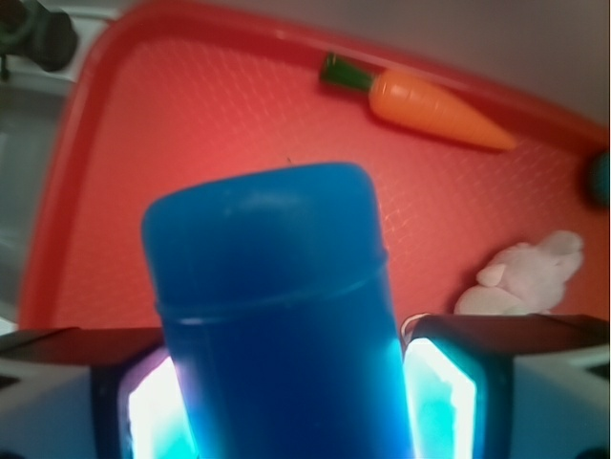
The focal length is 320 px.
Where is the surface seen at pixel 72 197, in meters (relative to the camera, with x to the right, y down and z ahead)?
(-0.143, -0.024, 0.199)

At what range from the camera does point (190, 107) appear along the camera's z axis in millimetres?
198

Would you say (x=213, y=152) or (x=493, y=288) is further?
(x=213, y=152)

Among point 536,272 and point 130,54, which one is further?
point 130,54

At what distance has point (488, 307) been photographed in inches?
6.41

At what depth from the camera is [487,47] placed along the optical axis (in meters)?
0.178

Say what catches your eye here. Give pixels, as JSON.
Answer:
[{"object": "blue bottle", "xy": [277, 315]}]

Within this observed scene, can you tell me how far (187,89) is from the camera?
198mm

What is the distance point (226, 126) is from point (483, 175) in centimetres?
16.5

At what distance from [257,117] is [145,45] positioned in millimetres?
90

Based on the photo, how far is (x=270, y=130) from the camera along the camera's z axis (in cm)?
19.7

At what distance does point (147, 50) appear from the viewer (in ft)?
0.650

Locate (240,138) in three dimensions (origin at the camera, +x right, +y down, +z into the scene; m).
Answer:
(-0.032, -0.060, 0.198)

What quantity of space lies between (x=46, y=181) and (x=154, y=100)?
0.086 m

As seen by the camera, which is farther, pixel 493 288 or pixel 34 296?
pixel 34 296

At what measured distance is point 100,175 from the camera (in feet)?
0.660

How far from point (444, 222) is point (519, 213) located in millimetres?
50

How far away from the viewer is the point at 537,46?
0.590 ft
